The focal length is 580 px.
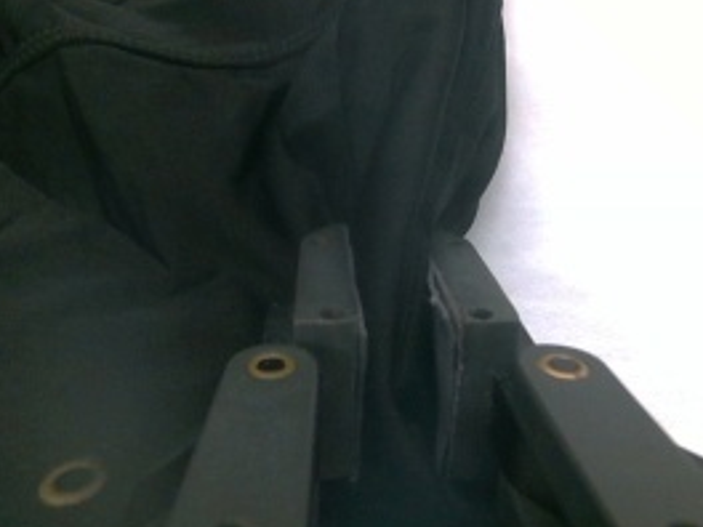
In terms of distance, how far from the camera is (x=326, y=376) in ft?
0.249

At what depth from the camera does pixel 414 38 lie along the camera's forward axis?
113 mm

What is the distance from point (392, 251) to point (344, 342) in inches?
0.97

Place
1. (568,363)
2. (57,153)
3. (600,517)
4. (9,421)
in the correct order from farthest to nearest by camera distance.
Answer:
1. (57,153)
2. (9,421)
3. (568,363)
4. (600,517)

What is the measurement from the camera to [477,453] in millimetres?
79

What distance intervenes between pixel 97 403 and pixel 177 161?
0.053m

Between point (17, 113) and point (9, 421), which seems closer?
point (9, 421)

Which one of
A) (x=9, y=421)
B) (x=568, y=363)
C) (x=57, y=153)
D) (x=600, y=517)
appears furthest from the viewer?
(x=57, y=153)

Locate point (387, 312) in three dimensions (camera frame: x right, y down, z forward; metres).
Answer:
(0.006, 0.008, 0.092)

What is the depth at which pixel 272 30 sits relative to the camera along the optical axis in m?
0.126

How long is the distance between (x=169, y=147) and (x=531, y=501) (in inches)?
3.89

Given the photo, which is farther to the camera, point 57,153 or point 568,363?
point 57,153

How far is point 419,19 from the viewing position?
11.5cm

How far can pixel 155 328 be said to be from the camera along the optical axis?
0.407 feet

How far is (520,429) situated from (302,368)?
0.026 metres

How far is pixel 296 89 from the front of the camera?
11.8 centimetres

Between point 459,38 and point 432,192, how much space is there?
0.033 metres

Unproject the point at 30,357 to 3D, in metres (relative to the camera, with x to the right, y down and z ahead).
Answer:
(-0.070, 0.021, 0.124)

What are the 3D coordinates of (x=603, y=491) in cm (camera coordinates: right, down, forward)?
(2.1, 1.9, 5.0)

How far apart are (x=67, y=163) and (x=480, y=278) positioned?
11.0 centimetres

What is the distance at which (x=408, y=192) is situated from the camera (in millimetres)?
98

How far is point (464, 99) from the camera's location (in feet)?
0.352

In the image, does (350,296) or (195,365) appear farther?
(195,365)
